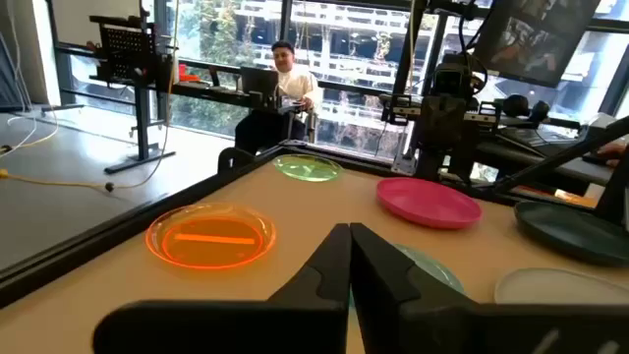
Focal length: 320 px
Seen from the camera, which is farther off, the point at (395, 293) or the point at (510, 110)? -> point at (510, 110)
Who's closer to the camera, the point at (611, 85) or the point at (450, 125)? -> point at (450, 125)
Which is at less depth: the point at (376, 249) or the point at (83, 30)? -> point at (376, 249)
